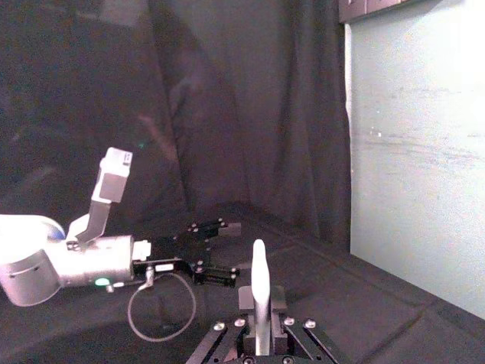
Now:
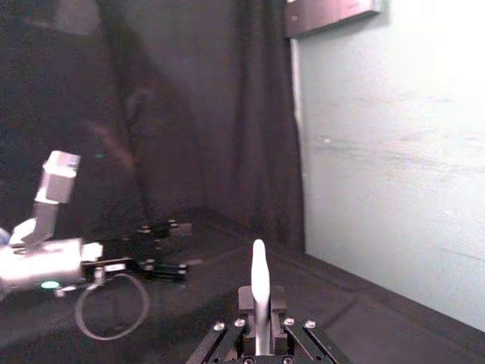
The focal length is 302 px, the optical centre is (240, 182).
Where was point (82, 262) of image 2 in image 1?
[133, 261]
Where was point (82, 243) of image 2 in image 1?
[132, 241]
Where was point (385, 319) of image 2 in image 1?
[460, 342]
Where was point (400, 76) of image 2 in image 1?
[475, 63]
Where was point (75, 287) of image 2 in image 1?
[124, 283]
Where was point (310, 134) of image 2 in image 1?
[361, 127]
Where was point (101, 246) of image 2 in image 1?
[150, 244]
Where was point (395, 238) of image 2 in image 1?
[456, 244]
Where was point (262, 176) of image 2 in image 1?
[307, 171]
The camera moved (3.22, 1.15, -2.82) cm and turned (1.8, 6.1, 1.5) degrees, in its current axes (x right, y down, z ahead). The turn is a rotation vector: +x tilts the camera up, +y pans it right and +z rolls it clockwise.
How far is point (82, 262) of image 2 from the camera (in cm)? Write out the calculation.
Same point in image 1: (133, 261)
Lens distortion: small
Without the rotation = (133, 261) rotated by (-1.8, -6.1, -1.5) degrees = (96, 278)
Parallax in y = 278 − 262 = 16 px
Pixels from centre = 278 − 182 = 96 px
Depth = (focal length × move down − pixels from centre × move ahead) / parallax = (302 × 1.15 − 96 × (-2.82)) / 16 = (347.3 − (-270.72)) / 16 = 618.02 / 16 = 38.6 cm
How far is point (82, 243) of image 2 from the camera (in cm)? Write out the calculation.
Same point in image 1: (132, 241)
Lens distortion: small
Without the rotation = (132, 241) rotated by (-1.8, -6.1, -1.5) degrees = (95, 257)
Parallax in y = 257 − 243 = 14 px
Pixels from centre = 257 − 182 = 75 px
Depth = (focal length × move down − pixels from centre × move ahead) / parallax = (302 × 1.15 − 75 × (-2.82)) / 14 = (347.3 − (-211.5)) / 14 = 558.8 / 14 = 39.9 cm
